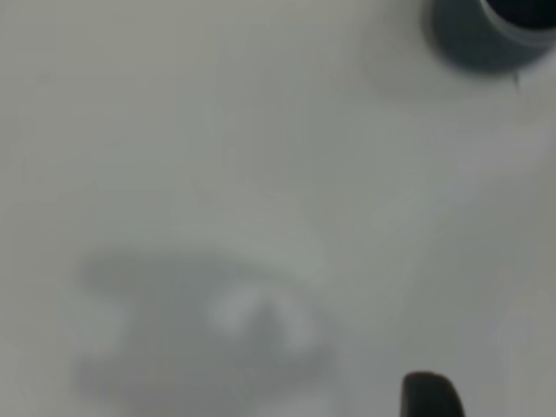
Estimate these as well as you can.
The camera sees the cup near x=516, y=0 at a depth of 537 mm.
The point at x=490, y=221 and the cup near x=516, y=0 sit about 153 mm from each other.
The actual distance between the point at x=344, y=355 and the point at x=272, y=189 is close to 128 mm.
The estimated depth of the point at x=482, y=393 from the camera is 543 mm.
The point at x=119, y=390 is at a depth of 521 mm.
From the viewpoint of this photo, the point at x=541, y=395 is 547 mm away.
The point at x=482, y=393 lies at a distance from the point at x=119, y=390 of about 256 mm.
